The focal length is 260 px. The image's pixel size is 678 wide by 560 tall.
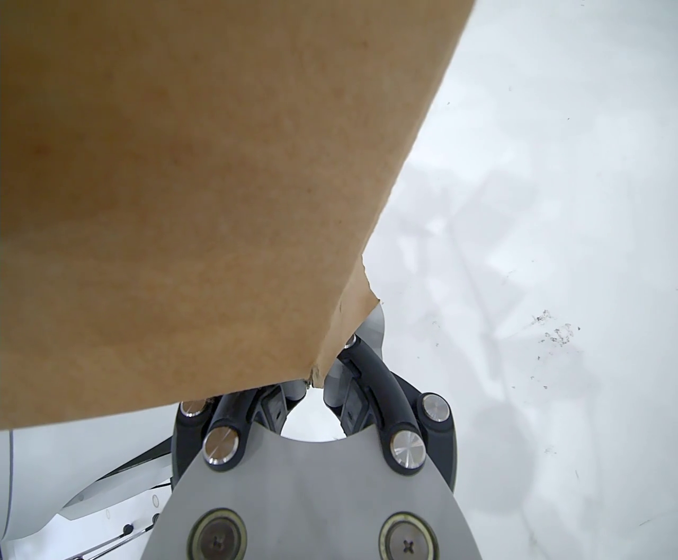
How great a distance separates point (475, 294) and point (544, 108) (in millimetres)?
148

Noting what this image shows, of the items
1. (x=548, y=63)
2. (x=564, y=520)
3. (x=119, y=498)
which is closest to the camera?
(x=564, y=520)

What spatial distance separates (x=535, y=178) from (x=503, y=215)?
0.110 ft

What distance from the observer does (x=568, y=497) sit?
136 mm

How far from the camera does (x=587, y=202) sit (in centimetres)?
15.1

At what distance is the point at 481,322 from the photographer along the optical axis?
178 millimetres

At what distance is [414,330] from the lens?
0.664 ft

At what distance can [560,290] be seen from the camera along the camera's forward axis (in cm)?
15.5

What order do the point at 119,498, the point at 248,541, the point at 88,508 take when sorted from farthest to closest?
the point at 119,498, the point at 88,508, the point at 248,541

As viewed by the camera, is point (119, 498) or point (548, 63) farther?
point (119, 498)

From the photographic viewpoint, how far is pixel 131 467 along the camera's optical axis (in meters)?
0.27

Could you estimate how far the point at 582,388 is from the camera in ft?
0.47

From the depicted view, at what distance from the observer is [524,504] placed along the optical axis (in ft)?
0.49

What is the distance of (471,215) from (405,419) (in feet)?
0.58

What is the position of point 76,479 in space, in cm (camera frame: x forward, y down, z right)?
(22.0, 19.0, -22.7)

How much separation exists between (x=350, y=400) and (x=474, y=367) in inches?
5.49

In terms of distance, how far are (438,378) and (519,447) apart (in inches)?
2.53

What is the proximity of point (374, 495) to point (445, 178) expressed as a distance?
0.22 metres

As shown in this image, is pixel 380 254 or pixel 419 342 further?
pixel 380 254

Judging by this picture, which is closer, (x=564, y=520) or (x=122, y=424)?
(x=564, y=520)

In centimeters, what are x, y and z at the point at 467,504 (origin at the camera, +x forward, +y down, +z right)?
(16.6, 16.0, 10.4)

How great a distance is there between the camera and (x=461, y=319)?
0.18 m

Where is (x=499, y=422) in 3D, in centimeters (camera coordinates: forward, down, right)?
(16.4, 10.0, 12.2)
